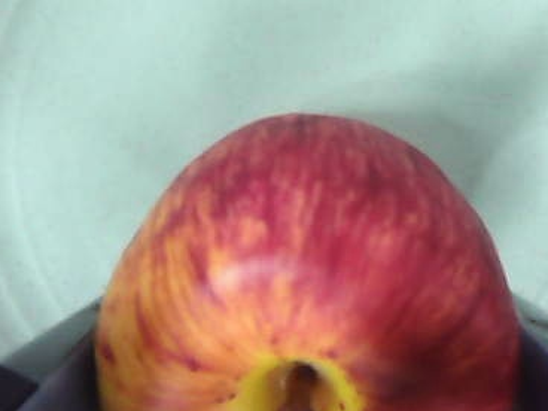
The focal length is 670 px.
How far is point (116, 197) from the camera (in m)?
0.17
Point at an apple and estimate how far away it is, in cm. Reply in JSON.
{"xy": [308, 317], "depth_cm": 8.7}
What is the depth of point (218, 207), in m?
0.09
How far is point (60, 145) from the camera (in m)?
0.17
